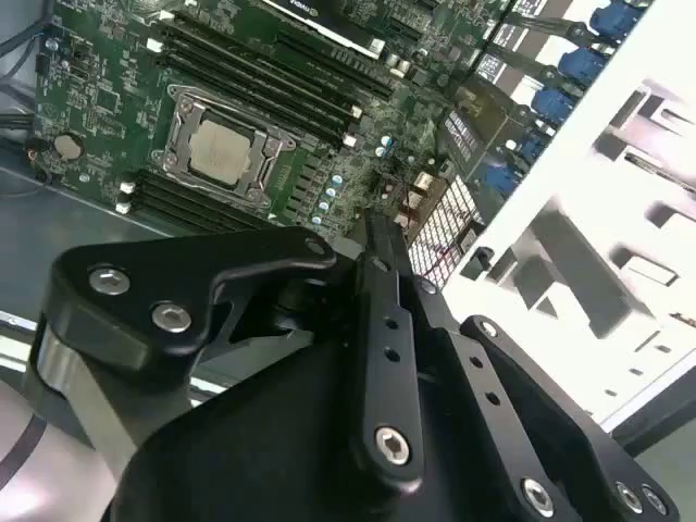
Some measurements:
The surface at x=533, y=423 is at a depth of 0.101m.
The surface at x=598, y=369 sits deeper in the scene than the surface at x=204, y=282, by 0.395m.
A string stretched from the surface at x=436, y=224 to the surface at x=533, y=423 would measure 0.212m.
